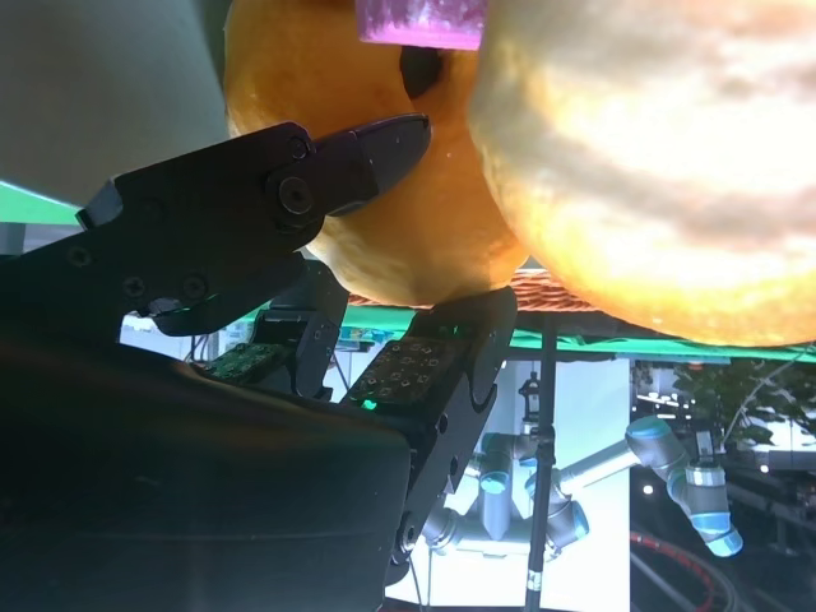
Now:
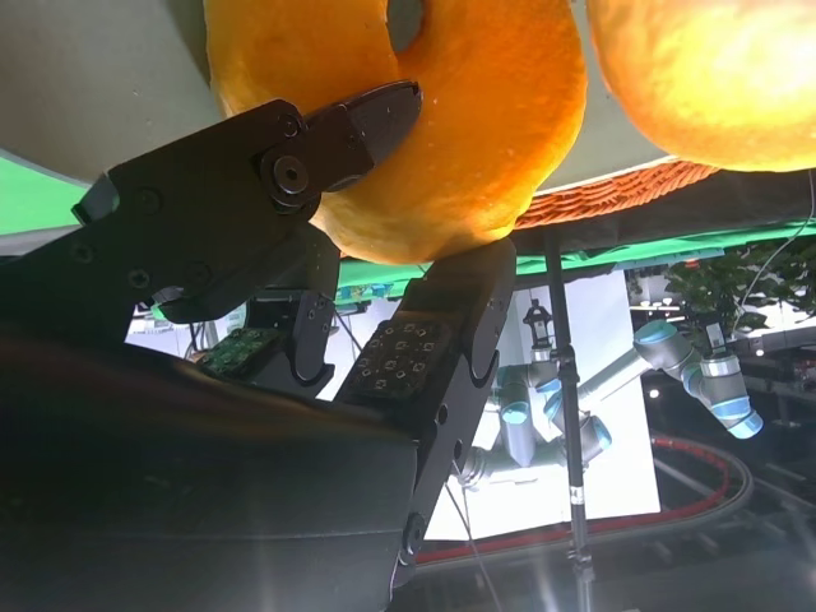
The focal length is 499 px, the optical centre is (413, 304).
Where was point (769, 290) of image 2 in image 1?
[779, 406]
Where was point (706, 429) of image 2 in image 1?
[691, 538]
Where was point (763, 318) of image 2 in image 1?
[768, 433]
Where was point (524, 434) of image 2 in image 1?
[501, 505]
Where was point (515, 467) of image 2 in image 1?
[486, 538]
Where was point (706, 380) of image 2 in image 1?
[689, 488]
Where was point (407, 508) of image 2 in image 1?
on the gripper
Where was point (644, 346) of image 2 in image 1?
[635, 439]
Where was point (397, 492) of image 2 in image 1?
on the gripper
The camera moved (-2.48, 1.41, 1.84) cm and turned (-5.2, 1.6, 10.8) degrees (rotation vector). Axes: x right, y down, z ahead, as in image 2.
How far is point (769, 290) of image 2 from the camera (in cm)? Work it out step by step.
In image 1: (779, 406)
Lens distortion: small
Without the rotation = (779, 406) rotated by (5.2, -1.6, -10.8) degrees = (763, 292)
Disparity in x = 763 − 769 = -6 px, too small to triangulate
Depth by eye ≈ 289.1 cm
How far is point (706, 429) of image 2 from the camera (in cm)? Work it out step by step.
In image 1: (691, 538)
Lens distortion: small
Without the rotation = (691, 538) rotated by (5.2, -1.6, -10.8) degrees = (697, 431)
Disparity in x = 697 − 706 = -9 px, too small to triangulate
Depth by eye ≈ 431.6 cm
